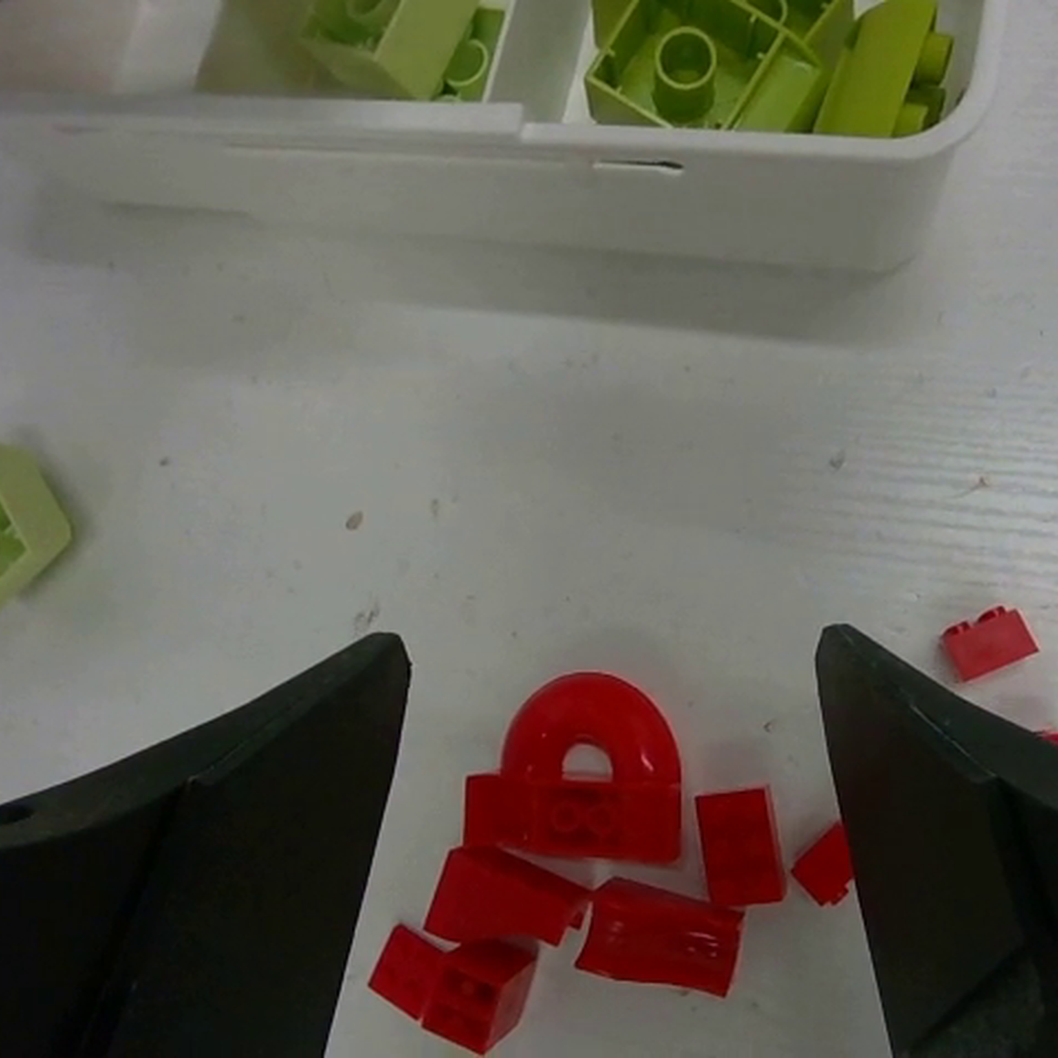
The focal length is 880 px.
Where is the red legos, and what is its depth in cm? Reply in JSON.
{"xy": [664, 940], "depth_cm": 18.9}
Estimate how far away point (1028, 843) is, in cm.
7.0
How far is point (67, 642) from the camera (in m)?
0.26
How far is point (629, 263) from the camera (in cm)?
22.9
